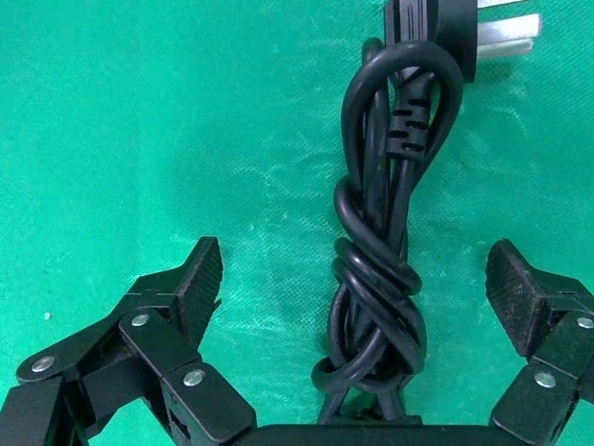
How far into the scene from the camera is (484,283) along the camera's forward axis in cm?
17.9

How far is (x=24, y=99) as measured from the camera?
202 mm

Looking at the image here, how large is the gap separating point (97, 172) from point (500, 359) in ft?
0.680

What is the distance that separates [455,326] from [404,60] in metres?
0.121

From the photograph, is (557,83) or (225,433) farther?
(557,83)

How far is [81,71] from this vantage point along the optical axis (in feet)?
0.636

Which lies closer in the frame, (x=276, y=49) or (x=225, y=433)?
(x=225, y=433)

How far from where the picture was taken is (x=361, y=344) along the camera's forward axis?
0.168 meters

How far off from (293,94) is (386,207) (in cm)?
6.5

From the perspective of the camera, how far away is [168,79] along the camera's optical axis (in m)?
0.186

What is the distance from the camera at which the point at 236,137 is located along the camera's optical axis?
0.186m

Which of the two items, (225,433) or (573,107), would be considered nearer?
(225,433)

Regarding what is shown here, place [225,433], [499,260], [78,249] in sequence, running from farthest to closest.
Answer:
[78,249], [499,260], [225,433]

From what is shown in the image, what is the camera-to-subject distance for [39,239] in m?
0.215

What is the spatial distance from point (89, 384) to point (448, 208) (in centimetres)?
14.4

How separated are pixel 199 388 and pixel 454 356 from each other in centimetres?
14.2

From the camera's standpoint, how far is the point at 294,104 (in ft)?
0.582

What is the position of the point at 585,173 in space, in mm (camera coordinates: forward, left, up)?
(163, -118, 20)

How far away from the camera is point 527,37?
14.8cm

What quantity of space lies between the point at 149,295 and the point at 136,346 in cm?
2.5

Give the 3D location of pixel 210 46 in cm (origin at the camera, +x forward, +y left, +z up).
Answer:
(18.0, 3.6, 7.5)

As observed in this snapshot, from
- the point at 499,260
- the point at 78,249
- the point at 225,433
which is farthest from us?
the point at 78,249

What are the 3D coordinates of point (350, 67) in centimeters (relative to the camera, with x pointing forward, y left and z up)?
(17.0, -2.3, 6.4)
